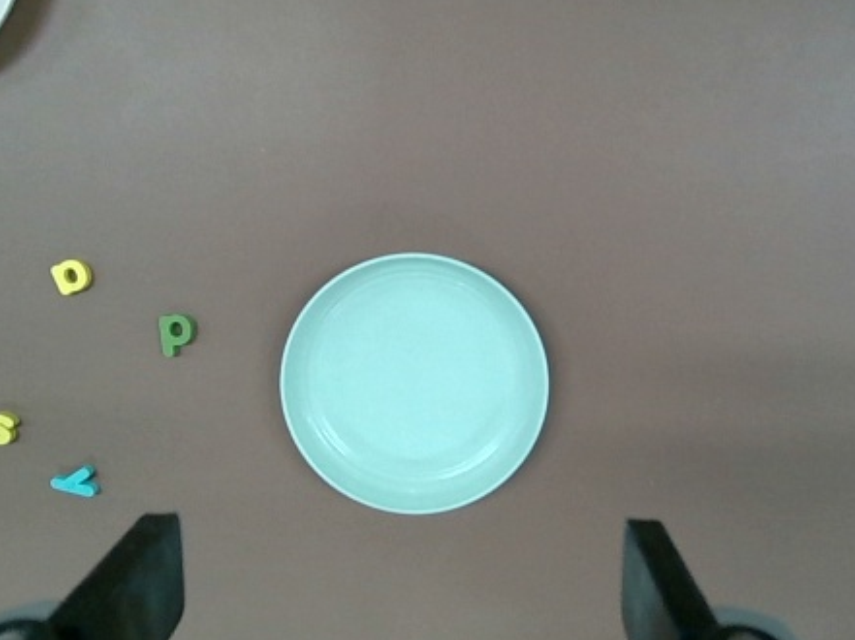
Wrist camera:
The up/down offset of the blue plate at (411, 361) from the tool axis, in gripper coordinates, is 2.5 inches down.
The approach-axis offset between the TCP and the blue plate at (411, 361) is 15.9 inches.
